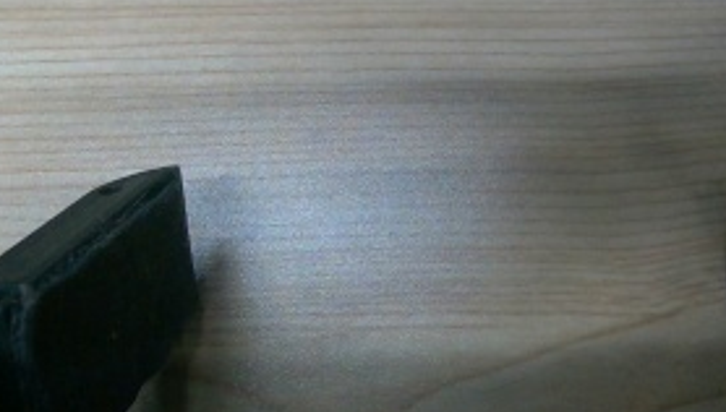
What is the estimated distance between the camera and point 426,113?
143 millimetres

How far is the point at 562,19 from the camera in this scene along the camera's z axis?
14.8cm

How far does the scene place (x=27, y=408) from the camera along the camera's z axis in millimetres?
66

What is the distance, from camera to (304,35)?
15.0cm

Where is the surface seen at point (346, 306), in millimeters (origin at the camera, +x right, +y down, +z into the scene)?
(-4, 23, 132)

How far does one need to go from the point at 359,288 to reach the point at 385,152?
3.4cm

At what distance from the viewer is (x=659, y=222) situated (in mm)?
131

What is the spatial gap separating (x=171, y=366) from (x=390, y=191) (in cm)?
6.1

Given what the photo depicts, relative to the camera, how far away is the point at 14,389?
2.60 inches

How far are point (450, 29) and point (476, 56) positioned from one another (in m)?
0.01

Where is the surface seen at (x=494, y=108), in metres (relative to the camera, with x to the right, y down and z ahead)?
(0.034, -0.025, 0.142)

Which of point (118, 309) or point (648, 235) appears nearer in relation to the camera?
point (118, 309)

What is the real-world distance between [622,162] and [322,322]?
0.08m

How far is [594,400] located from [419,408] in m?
0.04

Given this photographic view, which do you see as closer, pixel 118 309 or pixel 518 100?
pixel 118 309

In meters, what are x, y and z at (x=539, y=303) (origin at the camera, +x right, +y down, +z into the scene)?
(0.041, 0.023, 0.129)

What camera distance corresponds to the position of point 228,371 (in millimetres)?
128

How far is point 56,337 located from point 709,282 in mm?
130

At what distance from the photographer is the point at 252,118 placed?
0.14m

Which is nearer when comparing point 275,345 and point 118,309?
point 118,309

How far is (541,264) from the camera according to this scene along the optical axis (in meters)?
0.13
